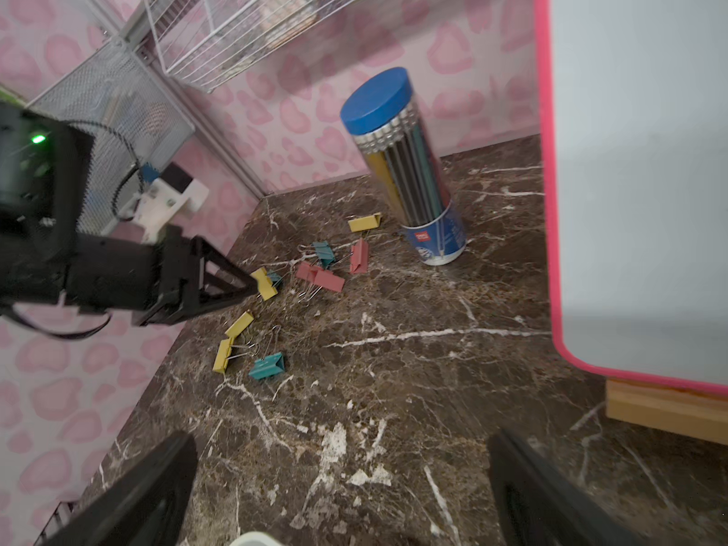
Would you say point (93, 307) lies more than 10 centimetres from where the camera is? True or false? True.
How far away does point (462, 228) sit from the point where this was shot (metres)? 0.381 metres.
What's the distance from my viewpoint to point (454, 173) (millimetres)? 482 millimetres.
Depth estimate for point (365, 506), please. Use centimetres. 28.7 centimetres.
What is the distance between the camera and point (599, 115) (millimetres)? 155 millimetres.
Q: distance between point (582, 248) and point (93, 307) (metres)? 0.339 metres.
